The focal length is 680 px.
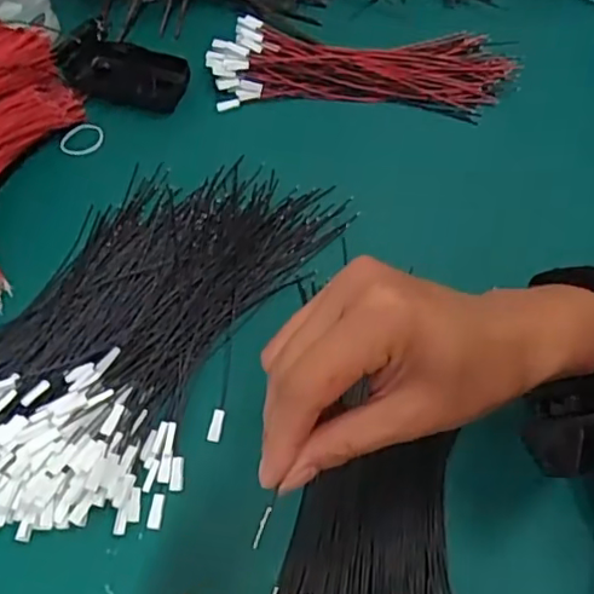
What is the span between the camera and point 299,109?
0.585m

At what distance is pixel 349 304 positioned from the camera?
0.847ft

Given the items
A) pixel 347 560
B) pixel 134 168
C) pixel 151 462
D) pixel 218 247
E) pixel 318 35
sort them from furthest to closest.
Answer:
pixel 318 35 → pixel 134 168 → pixel 218 247 → pixel 151 462 → pixel 347 560

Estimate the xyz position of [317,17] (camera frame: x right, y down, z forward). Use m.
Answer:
(0.020, -0.271, 0.649)

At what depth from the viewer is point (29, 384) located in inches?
17.35

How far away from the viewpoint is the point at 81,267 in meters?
0.508

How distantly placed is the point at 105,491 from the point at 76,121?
0.332 meters

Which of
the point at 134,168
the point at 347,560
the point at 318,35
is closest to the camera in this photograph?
the point at 347,560

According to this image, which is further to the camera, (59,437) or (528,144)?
(528,144)

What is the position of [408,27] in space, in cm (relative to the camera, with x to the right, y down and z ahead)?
(10.5, -25.5, 63.2)

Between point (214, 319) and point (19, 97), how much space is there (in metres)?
0.245

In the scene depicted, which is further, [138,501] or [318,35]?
[318,35]

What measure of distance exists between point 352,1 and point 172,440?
17.87 inches

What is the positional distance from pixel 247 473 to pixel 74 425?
0.354 feet

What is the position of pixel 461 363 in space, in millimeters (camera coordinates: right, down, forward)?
(64, 25, 265)

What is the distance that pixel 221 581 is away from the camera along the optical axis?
403 millimetres

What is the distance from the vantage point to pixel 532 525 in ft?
1.301

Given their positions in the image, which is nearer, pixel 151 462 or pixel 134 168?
pixel 151 462

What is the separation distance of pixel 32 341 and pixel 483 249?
0.387 meters

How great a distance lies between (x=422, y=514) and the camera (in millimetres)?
399

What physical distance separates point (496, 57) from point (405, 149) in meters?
0.118

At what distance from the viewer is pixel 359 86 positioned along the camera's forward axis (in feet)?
1.919

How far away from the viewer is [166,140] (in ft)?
1.864
